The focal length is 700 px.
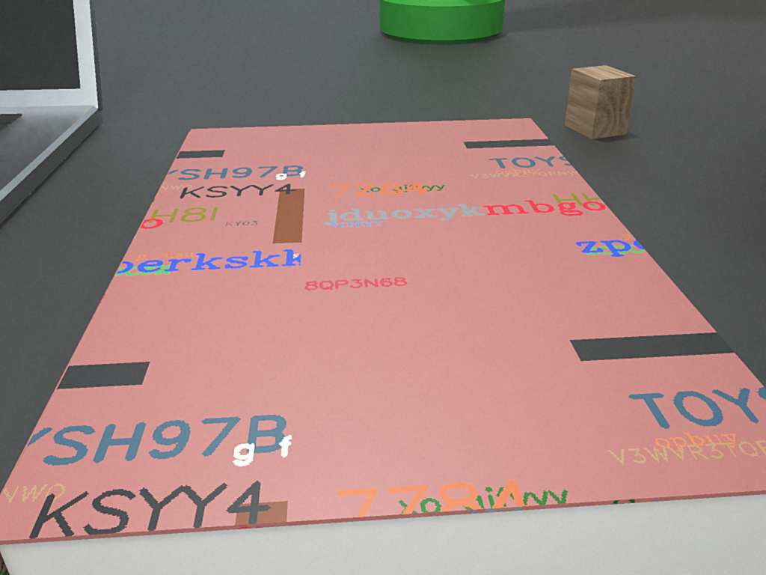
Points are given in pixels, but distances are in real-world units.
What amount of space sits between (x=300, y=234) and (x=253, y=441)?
9.0 centimetres

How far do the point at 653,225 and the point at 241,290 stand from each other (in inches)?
7.23

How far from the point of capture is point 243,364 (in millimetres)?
155

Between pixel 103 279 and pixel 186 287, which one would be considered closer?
pixel 186 287

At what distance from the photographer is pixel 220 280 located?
0.616 ft

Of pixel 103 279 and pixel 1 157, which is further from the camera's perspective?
pixel 1 157

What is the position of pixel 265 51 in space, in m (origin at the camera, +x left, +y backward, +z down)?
(0.098, -0.586, -0.197)

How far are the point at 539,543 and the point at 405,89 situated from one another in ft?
1.290

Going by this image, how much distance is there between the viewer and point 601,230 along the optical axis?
8.33 inches

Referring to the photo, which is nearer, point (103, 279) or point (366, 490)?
point (366, 490)

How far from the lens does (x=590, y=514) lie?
0.125m

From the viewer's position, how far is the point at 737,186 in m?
0.323

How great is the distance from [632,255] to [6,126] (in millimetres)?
331

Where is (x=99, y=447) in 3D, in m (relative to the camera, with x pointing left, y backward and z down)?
(0.054, -0.133, 0.030)

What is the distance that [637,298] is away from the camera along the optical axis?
0.178 metres

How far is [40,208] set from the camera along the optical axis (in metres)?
0.309

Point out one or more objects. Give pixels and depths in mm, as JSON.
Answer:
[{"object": "block", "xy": [599, 101], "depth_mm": 373}]

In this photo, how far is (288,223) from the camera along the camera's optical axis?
0.218 metres
